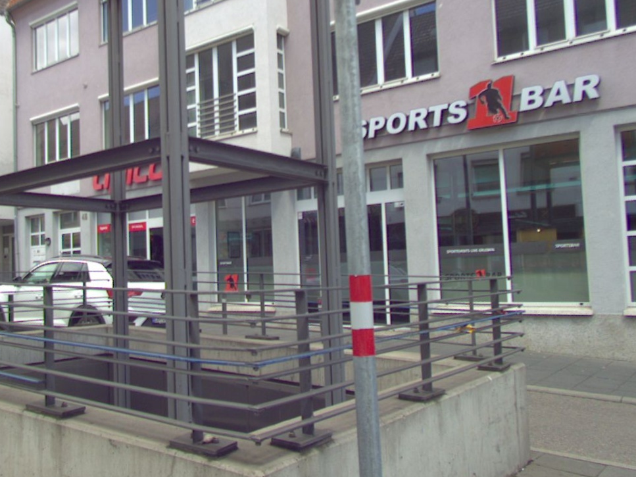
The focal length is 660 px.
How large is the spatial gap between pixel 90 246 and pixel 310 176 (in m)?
14.1

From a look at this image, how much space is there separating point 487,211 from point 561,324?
19.0 metres

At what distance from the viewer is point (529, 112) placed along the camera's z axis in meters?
11.8

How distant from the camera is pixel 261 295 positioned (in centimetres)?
1506

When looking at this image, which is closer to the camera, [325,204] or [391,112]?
[325,204]

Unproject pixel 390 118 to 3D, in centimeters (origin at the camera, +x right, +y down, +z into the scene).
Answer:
(131, -220, 1288)

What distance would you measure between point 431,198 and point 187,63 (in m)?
9.47

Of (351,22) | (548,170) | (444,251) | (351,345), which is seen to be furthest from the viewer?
(548,170)

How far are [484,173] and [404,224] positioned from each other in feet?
30.6

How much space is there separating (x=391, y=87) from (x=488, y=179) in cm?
371

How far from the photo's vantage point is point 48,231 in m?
18.6

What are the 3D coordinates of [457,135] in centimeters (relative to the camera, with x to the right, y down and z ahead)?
(241, -179, 1240)

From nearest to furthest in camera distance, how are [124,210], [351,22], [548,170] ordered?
[351,22], [124,210], [548,170]

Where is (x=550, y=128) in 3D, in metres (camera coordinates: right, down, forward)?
(3.70, -1.75, 11.66)

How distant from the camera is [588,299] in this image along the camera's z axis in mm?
11468

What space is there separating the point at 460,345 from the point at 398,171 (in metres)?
4.72

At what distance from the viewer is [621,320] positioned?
11.1 metres

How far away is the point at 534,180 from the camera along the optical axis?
50.7 feet

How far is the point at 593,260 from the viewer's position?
448 inches

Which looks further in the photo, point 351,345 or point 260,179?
point 351,345

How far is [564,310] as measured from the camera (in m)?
11.4

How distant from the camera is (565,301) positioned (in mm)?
11658
